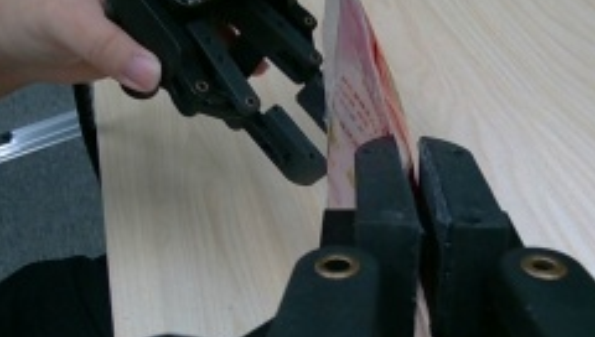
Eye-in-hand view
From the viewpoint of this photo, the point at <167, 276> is 33.7 centimeters away.
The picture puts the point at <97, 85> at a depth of 46.9 centimeters.
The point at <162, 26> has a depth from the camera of 23.7 centimeters.
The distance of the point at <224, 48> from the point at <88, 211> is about 104.7 centimeters.
